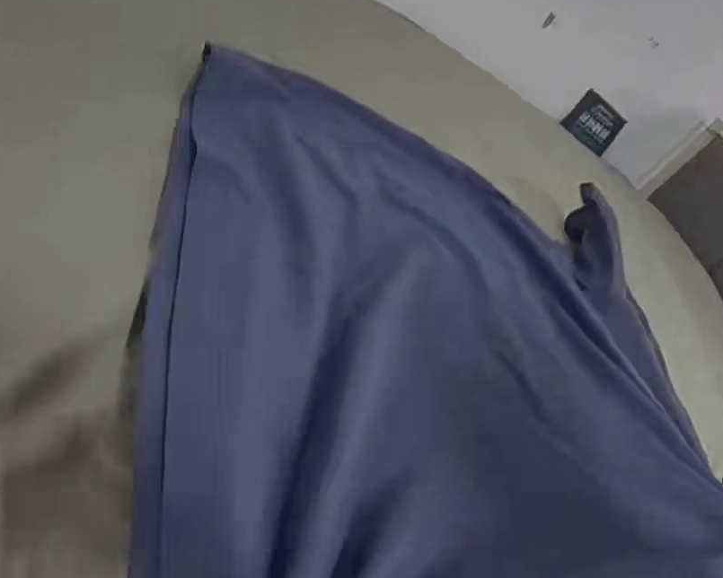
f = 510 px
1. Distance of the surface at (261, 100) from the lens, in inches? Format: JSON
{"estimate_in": 13.6}
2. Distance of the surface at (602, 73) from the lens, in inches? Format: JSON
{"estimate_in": 46.1}
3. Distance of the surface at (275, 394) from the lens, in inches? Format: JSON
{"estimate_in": 8.2}
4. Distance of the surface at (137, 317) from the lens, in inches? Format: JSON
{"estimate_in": 8.2}
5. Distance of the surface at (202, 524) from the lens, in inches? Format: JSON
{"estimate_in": 6.1}
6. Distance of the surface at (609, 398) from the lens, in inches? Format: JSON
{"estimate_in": 14.6}
